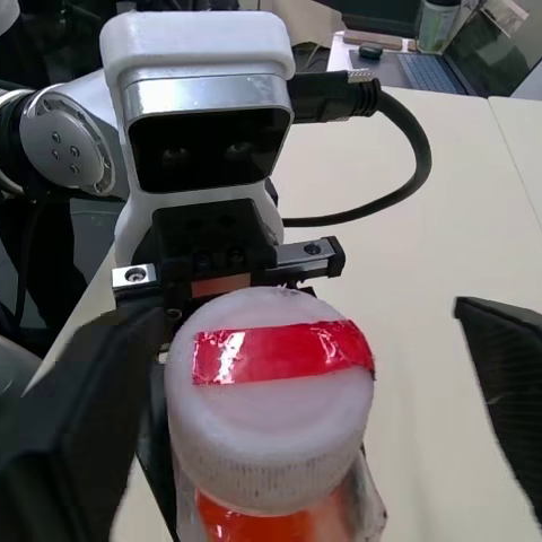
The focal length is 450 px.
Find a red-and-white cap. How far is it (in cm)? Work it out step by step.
Location: (269, 373)
Endpoints: (269, 288), (269, 514)
Apparent span = 514 - 288 = 226 px
True span: about 4.7 cm
Depth = focal length * true span / apparent span = 450 * 4.7 / 226 = 9.4 cm
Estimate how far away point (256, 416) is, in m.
0.082
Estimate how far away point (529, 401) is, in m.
0.075
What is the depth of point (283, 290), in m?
0.104
